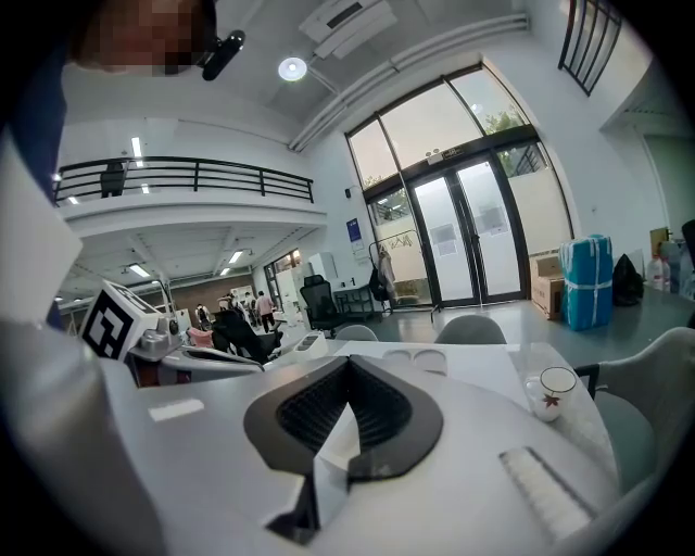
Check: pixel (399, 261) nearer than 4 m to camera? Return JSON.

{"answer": true}

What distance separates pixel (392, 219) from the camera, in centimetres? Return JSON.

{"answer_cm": 296.1}

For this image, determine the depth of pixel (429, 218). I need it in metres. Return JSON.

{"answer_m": 2.529}

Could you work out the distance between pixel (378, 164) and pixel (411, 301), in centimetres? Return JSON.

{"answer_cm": 277.2}

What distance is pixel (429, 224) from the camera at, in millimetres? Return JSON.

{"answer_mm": 2548}

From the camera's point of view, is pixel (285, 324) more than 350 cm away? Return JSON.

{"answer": true}

